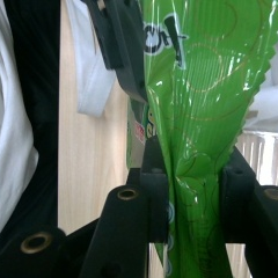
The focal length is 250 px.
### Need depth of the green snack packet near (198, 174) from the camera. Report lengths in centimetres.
7.6

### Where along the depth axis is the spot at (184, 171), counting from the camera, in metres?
0.076

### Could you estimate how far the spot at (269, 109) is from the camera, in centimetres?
21.7

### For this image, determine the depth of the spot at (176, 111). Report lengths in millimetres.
72

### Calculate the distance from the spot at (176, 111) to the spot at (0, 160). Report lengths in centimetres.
32.8

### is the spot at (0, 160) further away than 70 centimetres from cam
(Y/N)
N

